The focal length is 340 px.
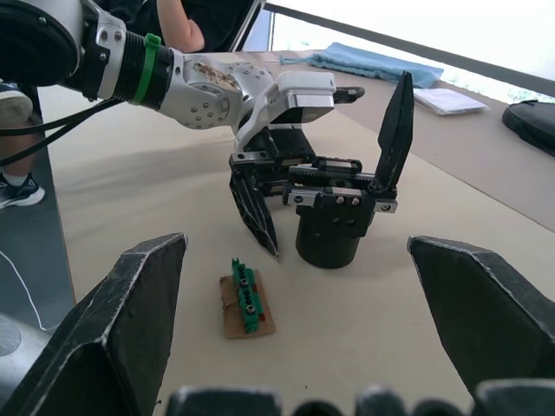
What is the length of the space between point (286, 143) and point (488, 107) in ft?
1.724

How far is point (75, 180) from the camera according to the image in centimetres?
30.7

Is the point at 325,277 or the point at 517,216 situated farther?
the point at 517,216

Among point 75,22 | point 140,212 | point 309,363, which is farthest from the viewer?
point 140,212

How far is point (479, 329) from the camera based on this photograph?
7.3 cm

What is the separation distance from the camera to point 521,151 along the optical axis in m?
0.473

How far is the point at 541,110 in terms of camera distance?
21.67 inches

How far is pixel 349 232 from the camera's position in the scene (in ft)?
0.739

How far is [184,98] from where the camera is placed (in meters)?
0.290

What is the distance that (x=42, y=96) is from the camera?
0.435 m

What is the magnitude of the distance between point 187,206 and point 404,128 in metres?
0.184

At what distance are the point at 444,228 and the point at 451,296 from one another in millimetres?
243

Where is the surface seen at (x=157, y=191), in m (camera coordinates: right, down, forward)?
(-0.109, -0.013, 0.307)

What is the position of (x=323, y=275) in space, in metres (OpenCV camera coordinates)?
(0.031, 0.049, 0.242)

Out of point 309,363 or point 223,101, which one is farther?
point 223,101

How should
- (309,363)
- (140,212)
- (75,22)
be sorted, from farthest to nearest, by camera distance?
(140,212)
(75,22)
(309,363)

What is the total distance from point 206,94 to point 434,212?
23.4cm

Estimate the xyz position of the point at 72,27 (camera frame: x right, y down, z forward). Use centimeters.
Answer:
(-13.9, -12.0, 22.7)

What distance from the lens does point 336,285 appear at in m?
0.235

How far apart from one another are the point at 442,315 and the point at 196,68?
276mm

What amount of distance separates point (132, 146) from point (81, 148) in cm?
4.9

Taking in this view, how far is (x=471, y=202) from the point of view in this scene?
344mm
